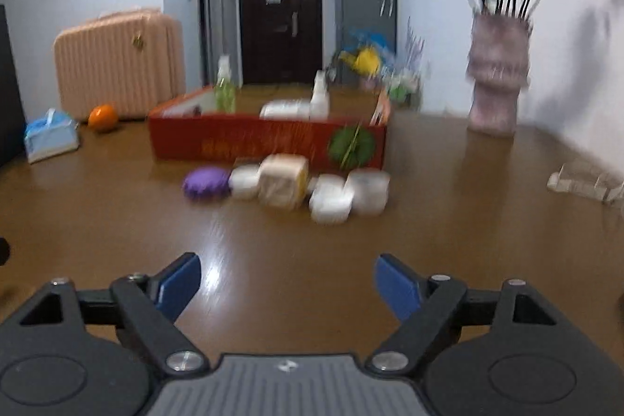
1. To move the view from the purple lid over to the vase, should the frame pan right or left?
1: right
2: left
1: right
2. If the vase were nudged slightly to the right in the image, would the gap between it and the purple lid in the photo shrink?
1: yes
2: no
2: no
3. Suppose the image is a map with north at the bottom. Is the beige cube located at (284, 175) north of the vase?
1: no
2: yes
2: yes
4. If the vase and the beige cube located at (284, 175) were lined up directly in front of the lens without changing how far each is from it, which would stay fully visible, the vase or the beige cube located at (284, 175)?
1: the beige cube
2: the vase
1: the beige cube
